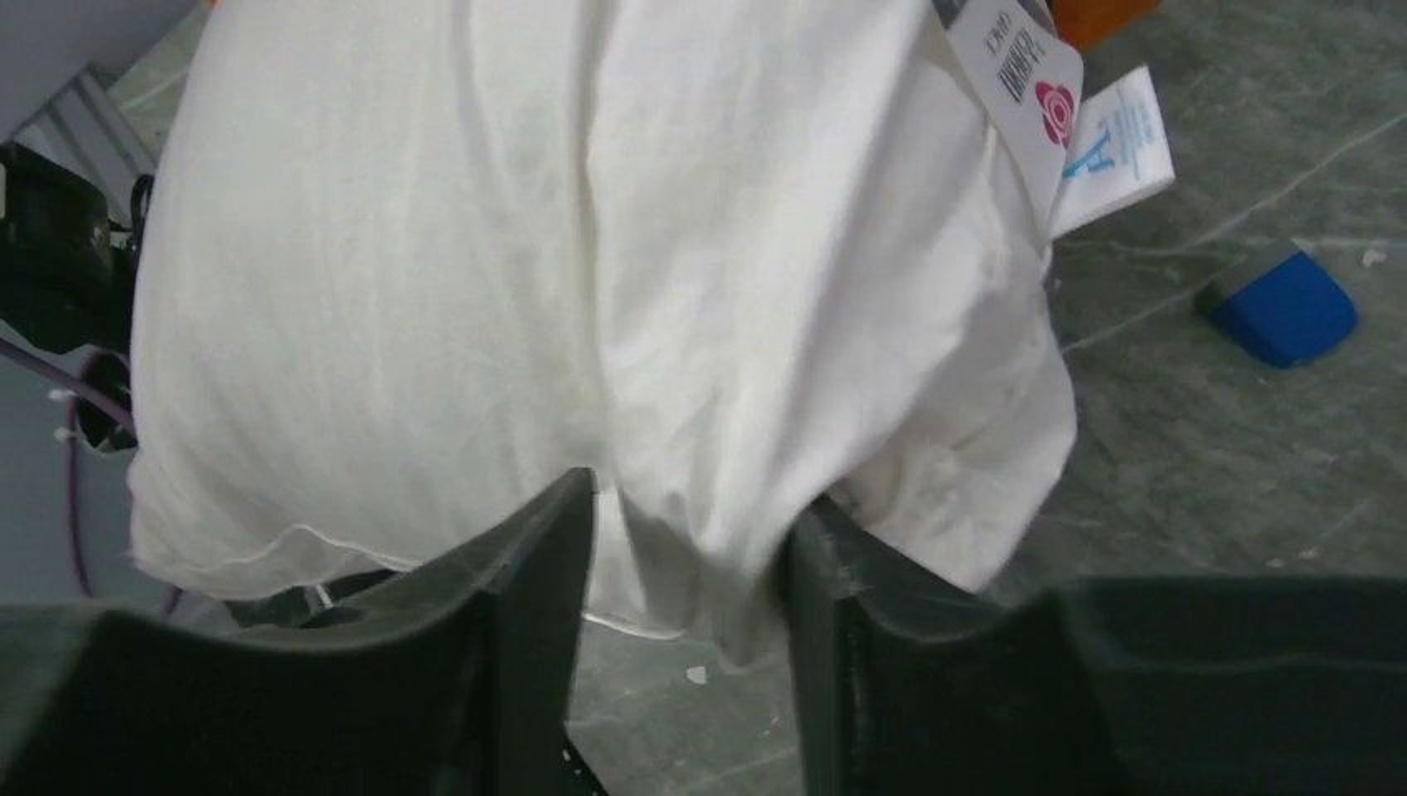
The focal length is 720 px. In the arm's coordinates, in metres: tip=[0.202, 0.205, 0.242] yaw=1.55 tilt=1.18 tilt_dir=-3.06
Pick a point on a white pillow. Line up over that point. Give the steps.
White pillow: at (559, 236)
Spot straight below the gripper: (688, 485)
Gap right in the image ≈ -0.021 m
Gap up in the image ≈ 0.048 m
Image right, in the arm's axes = (cos(yaw), sin(yaw)) = (cos(1.55), sin(1.55)) = (0.021, 1.000)
Image up, in the arm's axes = (-sin(yaw), cos(yaw)) = (-1.000, 0.021)
Move = gap right × image right + gap up × image up = -0.021 × (0.021, 1.000) + 0.048 × (-1.000, 0.021) = (-0.048, -0.020) m
Target = tip + move = (0.202, 0.205) + (-0.048, -0.020) = (0.154, 0.185) m
Length of the move = √((-0.048)² + (-0.020)²) = 0.052 m
Lined up to begin with (within 0.02 m)? 0.052 ≥ 0.02, so no
